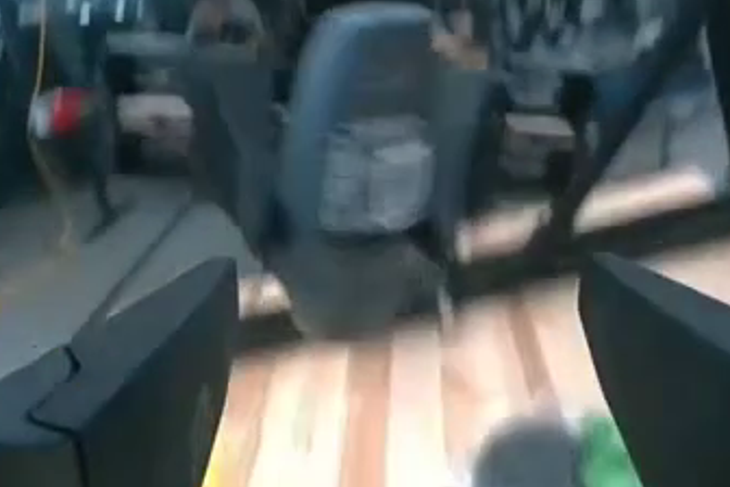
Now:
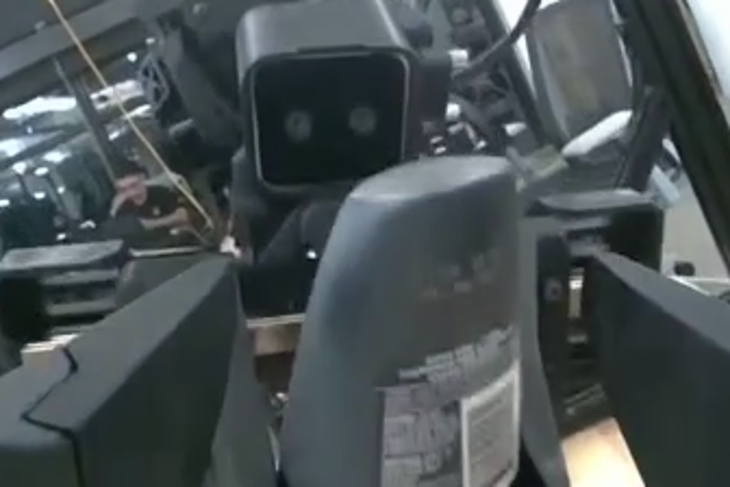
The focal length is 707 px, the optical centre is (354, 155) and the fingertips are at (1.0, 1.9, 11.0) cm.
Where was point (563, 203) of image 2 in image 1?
[521, 61]
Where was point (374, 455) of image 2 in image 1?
[319, 173]
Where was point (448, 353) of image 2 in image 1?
[368, 118]
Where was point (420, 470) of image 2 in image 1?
[346, 189]
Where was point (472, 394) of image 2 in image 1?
[382, 148]
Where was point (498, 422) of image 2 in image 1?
[408, 176]
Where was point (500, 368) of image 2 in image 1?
[405, 139]
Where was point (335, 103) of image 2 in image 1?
out of view
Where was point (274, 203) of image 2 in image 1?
[304, 27]
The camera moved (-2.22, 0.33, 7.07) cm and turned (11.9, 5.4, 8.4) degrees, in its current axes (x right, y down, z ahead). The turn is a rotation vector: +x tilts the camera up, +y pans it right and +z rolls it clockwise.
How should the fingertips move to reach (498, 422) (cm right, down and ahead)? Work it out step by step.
Same point in image 1: (408, 176)
Lens distortion: small
Corrected for the turn = (408, 176) rotated by (-11.9, -5.4, -8.4) degrees = (355, 322)
Disparity in x = 355 - 498 = -143 px
Pixels from centre = 355 - 354 = 1 px
Depth = (focal length * move right - pixels from centre * move ahead) / disparity = (707 * (-2.22) - 1 * 7.07) / (-143) = (-1569.54 - 7.07) / (-143) = -1576.61 / (-143) = 11.0 cm
Right of the camera = (x - centre x) * depth / focal length = (498 - 354) * 11.0 / 707 = 2.2 cm
Down from the camera = (y - centre y) * depth / focal length = (422 - 155) * 11.0 / 707 = 4.2 cm
Offset = (right, down, depth) - fingertips = (2.2, 4.2, 11.0) - (1.0, 1.9, 11.0) = (1.2, 2.3, 0.0) cm
Would the fingertips close on that exact spot? no
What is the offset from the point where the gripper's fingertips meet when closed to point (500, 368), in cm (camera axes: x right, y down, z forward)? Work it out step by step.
Same point in image 1: (405, 139)
Lens distortion: small
Corrected for the turn = (405, 139) rotated by (-11.9, -5.4, -8.4) degrees = (347, 284)
Disparity in x = 347 - 500 = -153 px
Pixels from centre = 347 - 354 = -7 px
Depth = (focal length * move right - pixels from centre * move ahead) / disparity = (707 * (-2.22) - (-7) * 7.07) / (-153) = (-1569.54 - (-49.49)) / (-153) = -1520.05 / (-153) = 9.9 cm
Right of the camera = (x - centre x) * depth / focal length = (500 - 354) * 9.9 / 707 = 2.0 cm
Down from the camera = (y - centre y) * depth / focal length = (368 - 155) * 9.9 / 707 = 3.0 cm
Offset = (right, down, depth) - fingertips = (2.0, 3.0, 9.9) - (1.0, 1.9, 11.0) = (1.0, 1.1, -1.1) cm
Would the fingertips close on that exact spot? yes
